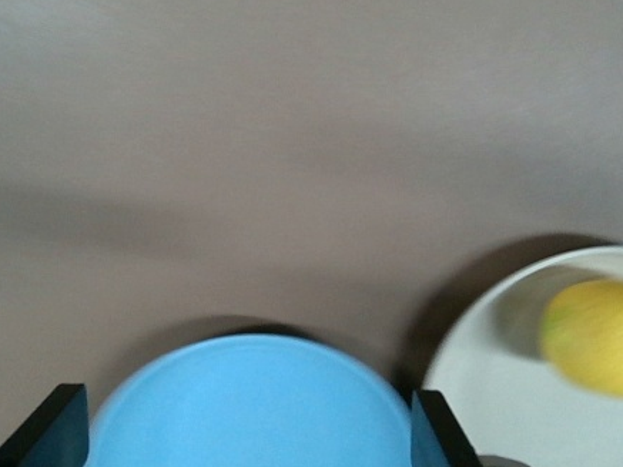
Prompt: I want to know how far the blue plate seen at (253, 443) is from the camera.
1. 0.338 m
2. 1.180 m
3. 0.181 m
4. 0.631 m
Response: 1

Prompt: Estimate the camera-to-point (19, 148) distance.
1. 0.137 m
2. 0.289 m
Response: 2

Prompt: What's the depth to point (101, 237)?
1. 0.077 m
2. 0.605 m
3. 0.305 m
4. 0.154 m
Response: 3

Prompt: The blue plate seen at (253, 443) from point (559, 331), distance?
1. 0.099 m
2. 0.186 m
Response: 2

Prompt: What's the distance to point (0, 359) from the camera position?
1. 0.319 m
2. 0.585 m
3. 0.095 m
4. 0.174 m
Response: 1

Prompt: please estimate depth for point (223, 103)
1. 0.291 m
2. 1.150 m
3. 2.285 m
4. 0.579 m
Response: 1

